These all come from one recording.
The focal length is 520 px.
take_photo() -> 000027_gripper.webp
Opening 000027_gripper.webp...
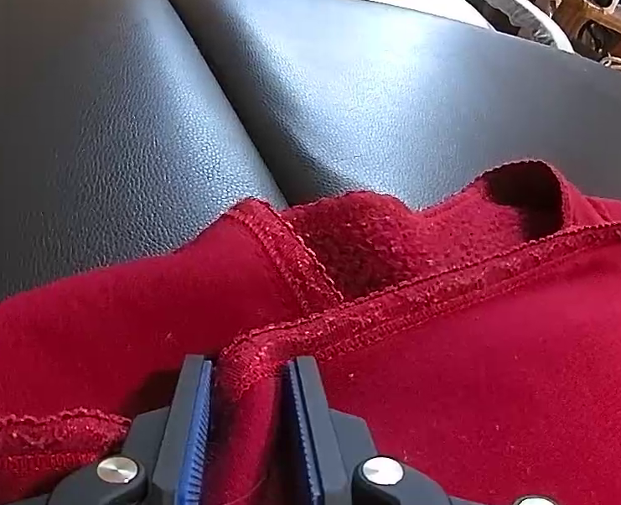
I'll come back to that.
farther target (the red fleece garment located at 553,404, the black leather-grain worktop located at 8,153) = The black leather-grain worktop
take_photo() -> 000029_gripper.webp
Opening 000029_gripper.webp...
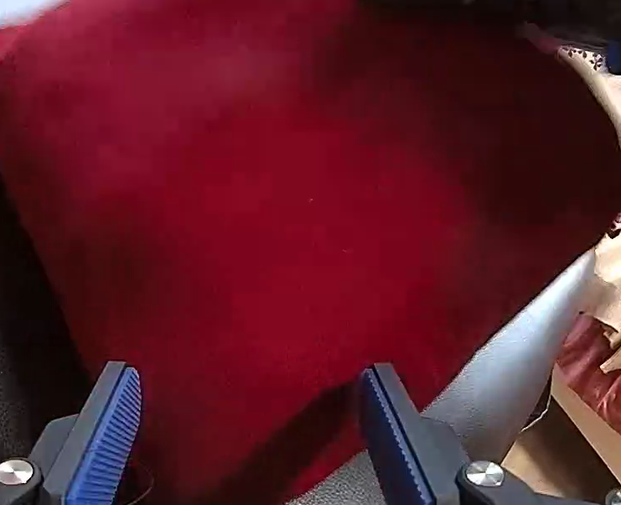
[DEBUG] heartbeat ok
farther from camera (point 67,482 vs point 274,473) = Point 274,473
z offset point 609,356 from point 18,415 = 90 centimetres
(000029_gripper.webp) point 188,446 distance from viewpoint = 15 centimetres
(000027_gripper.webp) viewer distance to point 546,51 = 55 centimetres
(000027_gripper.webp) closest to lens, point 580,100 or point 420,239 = Point 420,239
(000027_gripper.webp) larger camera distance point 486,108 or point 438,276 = Point 486,108
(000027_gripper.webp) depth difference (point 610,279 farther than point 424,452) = 6 centimetres
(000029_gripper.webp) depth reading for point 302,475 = 15 centimetres
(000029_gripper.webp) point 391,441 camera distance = 10 centimetres
